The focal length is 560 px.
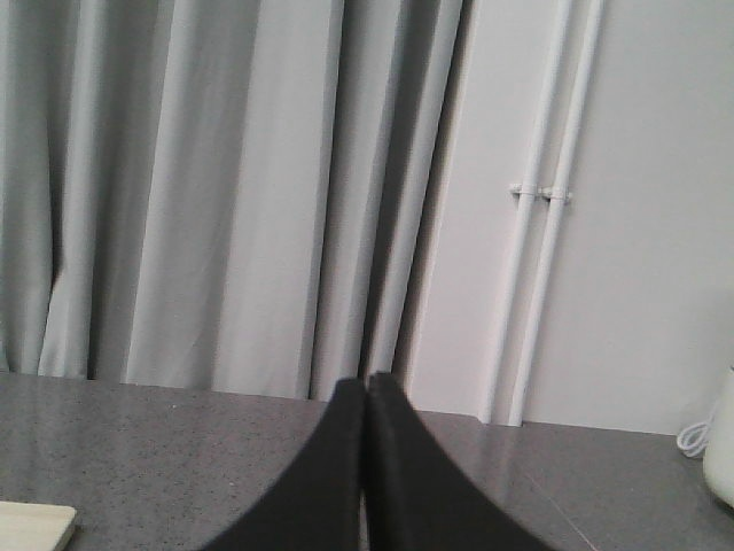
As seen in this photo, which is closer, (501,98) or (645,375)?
(501,98)

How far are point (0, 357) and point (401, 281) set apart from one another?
0.53 meters

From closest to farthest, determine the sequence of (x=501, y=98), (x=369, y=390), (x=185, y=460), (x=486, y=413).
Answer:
1. (x=369, y=390)
2. (x=185, y=460)
3. (x=501, y=98)
4. (x=486, y=413)

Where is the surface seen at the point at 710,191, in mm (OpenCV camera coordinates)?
(505, -107, 844)

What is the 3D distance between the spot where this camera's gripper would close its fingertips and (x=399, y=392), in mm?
15

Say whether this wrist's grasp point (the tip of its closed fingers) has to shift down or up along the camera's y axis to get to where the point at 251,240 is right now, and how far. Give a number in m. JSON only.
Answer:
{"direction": "up", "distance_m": 0.063}

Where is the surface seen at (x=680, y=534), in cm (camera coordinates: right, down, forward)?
(32.5, 28.5, 59.4)

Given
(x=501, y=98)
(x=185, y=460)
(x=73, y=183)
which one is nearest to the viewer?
(x=185, y=460)

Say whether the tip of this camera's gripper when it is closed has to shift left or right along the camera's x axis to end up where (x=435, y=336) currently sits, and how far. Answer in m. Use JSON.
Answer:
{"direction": "right", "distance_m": 0.093}

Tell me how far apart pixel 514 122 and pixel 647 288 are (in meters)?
0.33

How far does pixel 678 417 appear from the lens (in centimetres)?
90.6

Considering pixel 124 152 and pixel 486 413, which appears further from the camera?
pixel 486 413

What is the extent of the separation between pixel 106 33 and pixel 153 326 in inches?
14.54

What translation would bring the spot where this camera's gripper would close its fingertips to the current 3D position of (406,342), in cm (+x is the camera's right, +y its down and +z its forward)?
(5.2, 8.7, 72.3)

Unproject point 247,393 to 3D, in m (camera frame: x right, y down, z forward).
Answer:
(-0.175, 0.183, 0.794)

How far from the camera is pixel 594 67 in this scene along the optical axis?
78.4 centimetres

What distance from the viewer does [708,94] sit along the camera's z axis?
2.682ft

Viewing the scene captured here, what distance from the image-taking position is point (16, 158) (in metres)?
0.69

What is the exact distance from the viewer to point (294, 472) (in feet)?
0.26

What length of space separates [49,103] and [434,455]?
79.0cm

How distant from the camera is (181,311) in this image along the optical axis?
2.494 ft

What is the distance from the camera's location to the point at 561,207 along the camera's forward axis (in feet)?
2.62

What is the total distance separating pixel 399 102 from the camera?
0.79 meters

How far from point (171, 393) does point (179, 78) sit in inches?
15.85

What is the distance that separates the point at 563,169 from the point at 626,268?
0.19m

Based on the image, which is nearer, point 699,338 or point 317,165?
point 317,165

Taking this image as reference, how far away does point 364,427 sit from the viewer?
9.2cm
